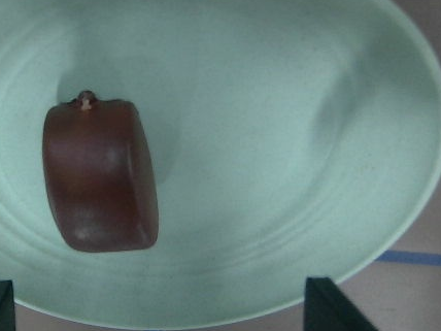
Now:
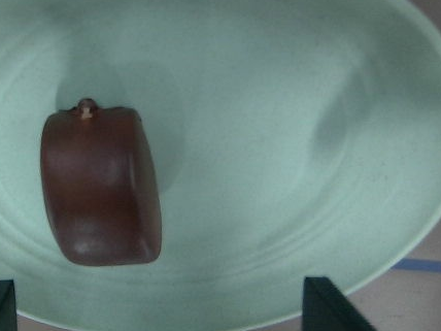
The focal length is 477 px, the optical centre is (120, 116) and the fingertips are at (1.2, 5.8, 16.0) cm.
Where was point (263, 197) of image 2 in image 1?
[256, 189]
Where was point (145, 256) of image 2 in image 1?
[142, 241]
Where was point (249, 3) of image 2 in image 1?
[239, 0]
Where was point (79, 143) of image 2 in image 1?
[79, 135]
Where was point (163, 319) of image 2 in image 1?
[162, 310]
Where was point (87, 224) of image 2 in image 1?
[86, 211]
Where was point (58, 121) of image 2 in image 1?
[59, 113]
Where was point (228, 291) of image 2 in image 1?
[224, 282]
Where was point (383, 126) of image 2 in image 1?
[369, 118]
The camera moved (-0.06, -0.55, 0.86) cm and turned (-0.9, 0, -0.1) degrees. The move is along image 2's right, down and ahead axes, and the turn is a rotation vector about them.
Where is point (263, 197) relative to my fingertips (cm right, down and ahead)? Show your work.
Same point in image 1: (256, 189)
Lens distortion: small
With the camera's turn undone = (256, 189) rotated by (0.9, 0, 0.1) degrees = (256, 182)
Shift in y = 182 - 197 = -15 px
Pixels from centre = 182 - 116 = 66 px
Depth = (focal length * move down - pixels from centre * move ahead) / shift = (477 * (-0.55) - 66 * 0.86) / (-15) = (-262.35 - 56.76) / (-15) = -319.11 / (-15) = 21.3 cm
Right of the camera = (x - centre x) * depth / focal length = (263 - 120) * 21.3 / 477 = 6.4 cm
Down from the camera = (y - centre y) * depth / focal length = (197 - 116) * 21.3 / 477 = 3.6 cm
Offset = (right, down, depth) - fingertips = (6.4, 3.6, 21.3) - (1.2, 5.8, 16.0) = (5.2, -2.2, 5.3) cm
Would the fingertips close on that exact spot? no
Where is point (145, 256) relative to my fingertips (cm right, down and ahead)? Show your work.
Same point in image 1: (142, 241)
Lens distortion: small
With the camera's turn undone = (142, 241) rotated by (0.9, 0, 0.1) degrees = (142, 233)
Shift in y = 233 - 256 = -23 px
Pixels from centre = 233 - 116 = 117 px
Depth = (focal length * move down - pixels from centre * move ahead) / shift = (477 * (-0.55) - 117 * 0.86) / (-23) = (-262.35 - 100.62) / (-23) = -362.97 / (-23) = 15.8 cm
Right of the camera = (x - centre x) * depth / focal length = (145 - 120) * 15.8 / 477 = 0.8 cm
Down from the camera = (y - centre y) * depth / focal length = (256 - 116) * 15.8 / 477 = 4.6 cm
Offset = (right, down, depth) - fingertips = (0.8, 4.6, 15.8) - (1.2, 5.8, 16.0) = (-0.4, -1.2, -0.2) cm
Would the fingertips close on that exact spot? maybe
